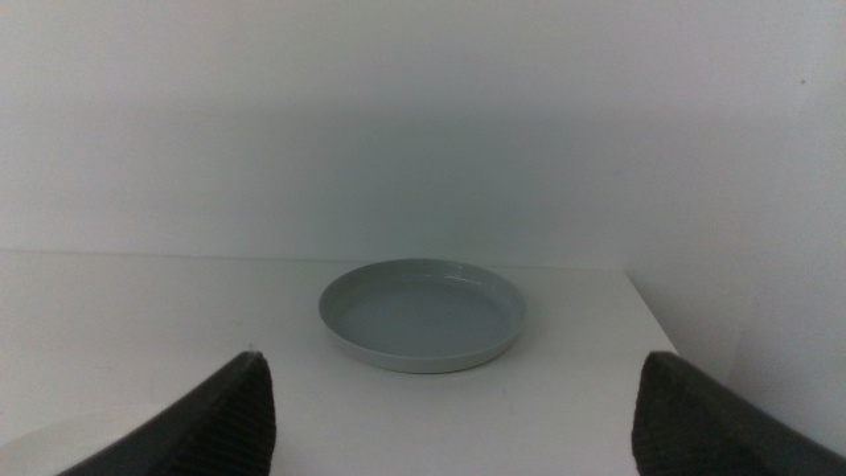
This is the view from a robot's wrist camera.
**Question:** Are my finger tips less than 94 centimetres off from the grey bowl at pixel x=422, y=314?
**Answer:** Yes

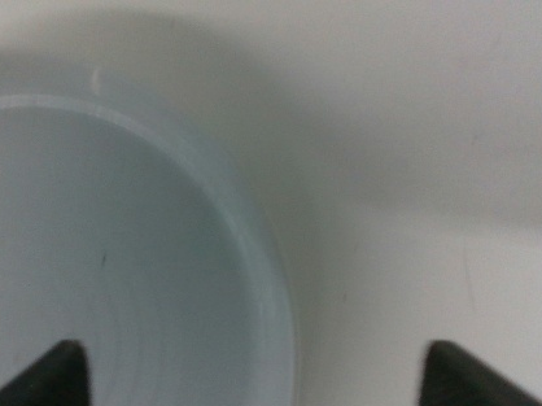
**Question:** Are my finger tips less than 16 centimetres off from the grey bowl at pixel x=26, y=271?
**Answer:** Yes

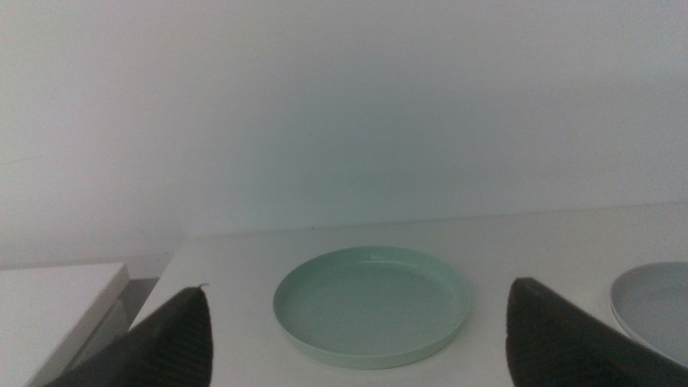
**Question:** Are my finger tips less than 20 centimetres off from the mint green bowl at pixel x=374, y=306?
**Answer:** No

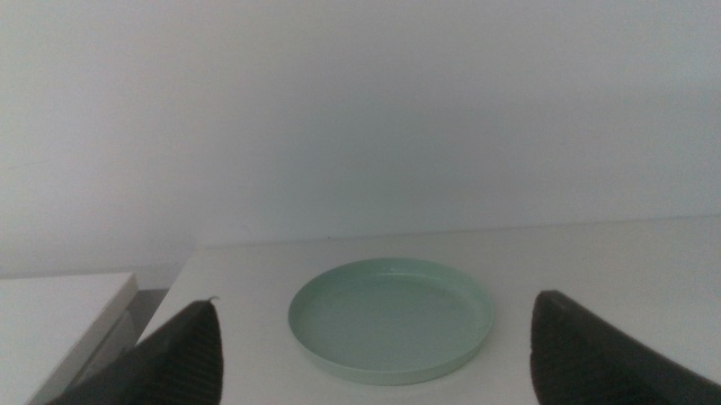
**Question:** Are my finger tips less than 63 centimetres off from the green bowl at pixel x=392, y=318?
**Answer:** Yes

